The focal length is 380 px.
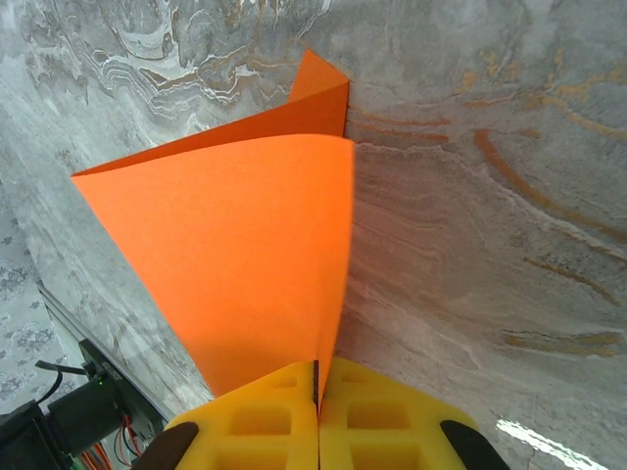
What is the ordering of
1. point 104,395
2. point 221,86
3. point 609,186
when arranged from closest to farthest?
point 609,186 < point 221,86 < point 104,395

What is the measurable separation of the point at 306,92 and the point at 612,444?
112mm

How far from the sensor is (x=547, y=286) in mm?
82

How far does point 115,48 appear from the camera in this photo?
0.175 meters

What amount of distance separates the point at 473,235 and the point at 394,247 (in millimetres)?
23

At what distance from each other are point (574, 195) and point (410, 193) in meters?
0.035

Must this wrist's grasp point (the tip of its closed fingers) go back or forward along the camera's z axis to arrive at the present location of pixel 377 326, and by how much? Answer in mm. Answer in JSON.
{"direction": "forward", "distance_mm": 29}

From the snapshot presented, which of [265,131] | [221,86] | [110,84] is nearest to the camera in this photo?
[265,131]

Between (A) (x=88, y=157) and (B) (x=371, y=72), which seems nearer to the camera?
(B) (x=371, y=72)

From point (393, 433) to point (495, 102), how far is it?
0.214 feet

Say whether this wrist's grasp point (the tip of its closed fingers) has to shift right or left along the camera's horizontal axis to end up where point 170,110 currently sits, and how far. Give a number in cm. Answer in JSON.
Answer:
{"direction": "left", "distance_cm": 6.2}

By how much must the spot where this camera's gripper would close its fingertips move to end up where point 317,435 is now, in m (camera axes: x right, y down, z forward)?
(-0.001, -0.004, -0.033)

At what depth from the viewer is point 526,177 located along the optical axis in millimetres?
78

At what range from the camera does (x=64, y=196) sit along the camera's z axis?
1.054 ft

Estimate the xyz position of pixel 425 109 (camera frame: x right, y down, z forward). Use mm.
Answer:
(25, -29, 87)

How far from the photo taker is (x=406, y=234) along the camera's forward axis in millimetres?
103

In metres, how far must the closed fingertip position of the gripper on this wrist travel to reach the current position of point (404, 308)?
0.034

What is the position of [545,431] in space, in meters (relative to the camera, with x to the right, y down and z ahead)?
(0.058, 0.049, 0.095)

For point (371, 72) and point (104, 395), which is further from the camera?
point (104, 395)

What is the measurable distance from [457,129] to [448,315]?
49 millimetres

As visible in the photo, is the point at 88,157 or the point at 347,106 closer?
the point at 347,106

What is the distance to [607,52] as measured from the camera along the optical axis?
0.207 feet

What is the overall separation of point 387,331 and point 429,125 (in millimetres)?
64

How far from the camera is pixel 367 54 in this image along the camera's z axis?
0.302 feet

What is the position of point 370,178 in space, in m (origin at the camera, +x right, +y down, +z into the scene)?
(0.015, -0.015, 0.104)

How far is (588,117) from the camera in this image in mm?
68

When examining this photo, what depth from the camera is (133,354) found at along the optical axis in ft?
1.141
